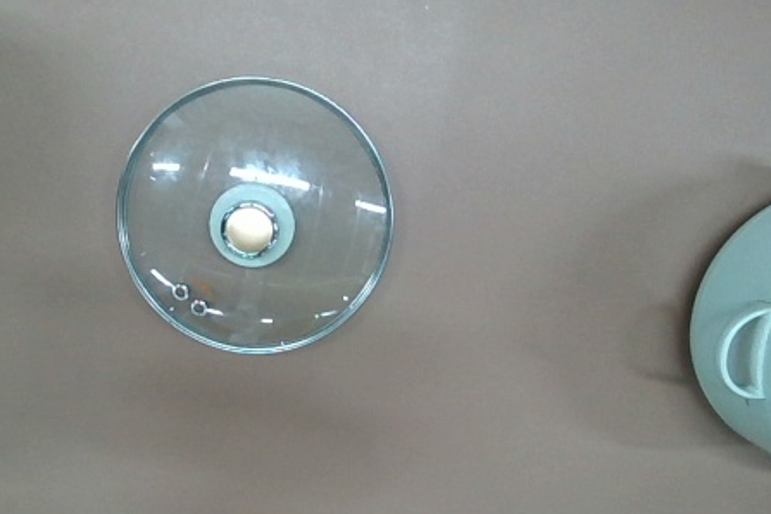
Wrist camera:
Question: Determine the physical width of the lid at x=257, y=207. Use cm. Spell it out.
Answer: twenty-four centimetres

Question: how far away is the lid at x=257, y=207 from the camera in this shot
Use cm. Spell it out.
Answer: fifty-four centimetres

